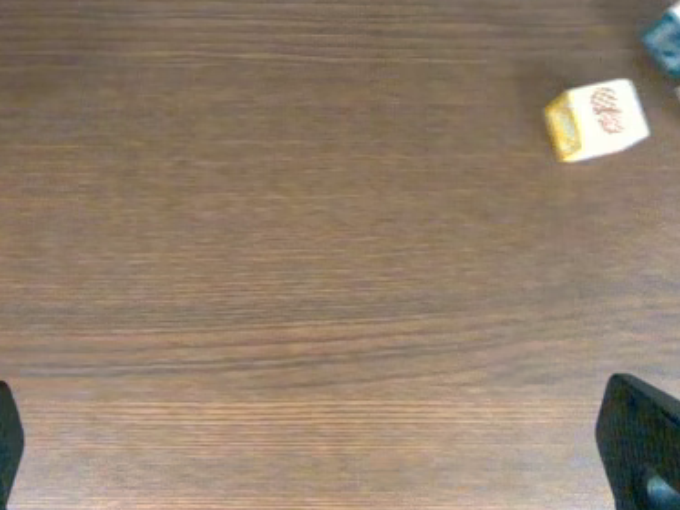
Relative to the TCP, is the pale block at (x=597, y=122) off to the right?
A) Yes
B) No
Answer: A
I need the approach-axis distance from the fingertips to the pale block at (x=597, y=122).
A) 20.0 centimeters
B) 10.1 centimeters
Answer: A
